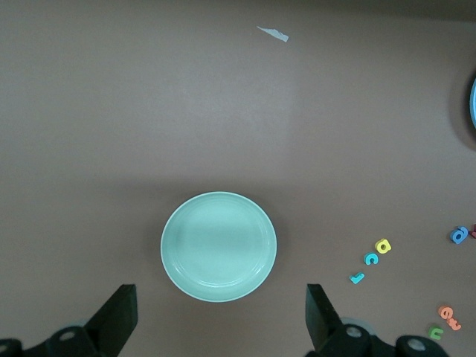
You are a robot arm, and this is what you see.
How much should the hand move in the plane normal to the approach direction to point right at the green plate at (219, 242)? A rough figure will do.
The alignment correction needed for the green plate at (219, 242) in the gripper's frame is 3 cm to the left and 8 cm down.

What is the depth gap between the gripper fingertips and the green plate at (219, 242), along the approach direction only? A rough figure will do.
To be level with the green plate at (219, 242), the gripper must still advance 35 cm.

